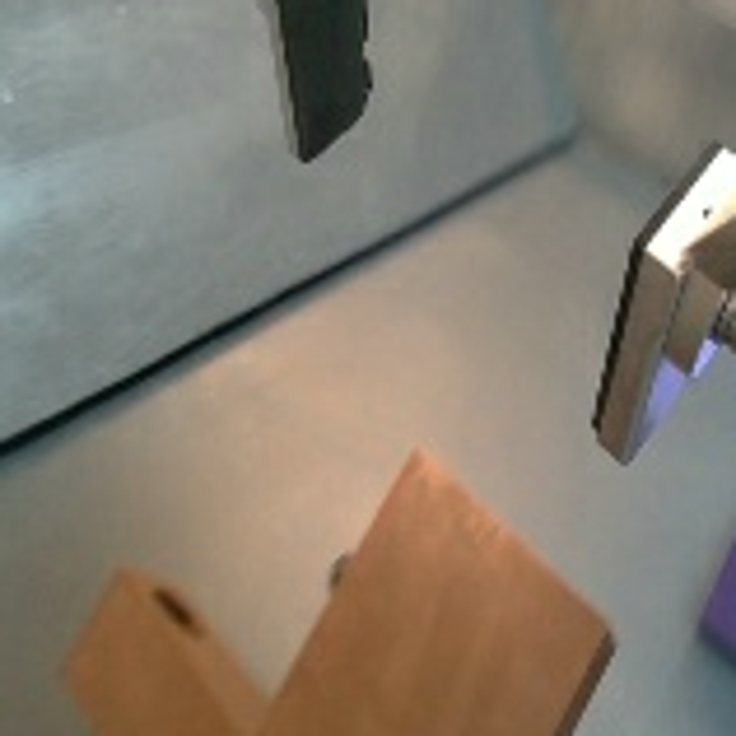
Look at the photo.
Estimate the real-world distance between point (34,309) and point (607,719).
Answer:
Around 26.0 centimeters, point to point.
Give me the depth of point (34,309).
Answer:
Its depth is about 31.5 centimeters.
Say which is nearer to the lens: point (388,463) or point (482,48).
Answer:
Point (388,463) is the nearer one.
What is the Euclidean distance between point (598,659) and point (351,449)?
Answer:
About 17.6 centimeters apart.
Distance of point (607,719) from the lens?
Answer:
25.3 centimeters from the camera.
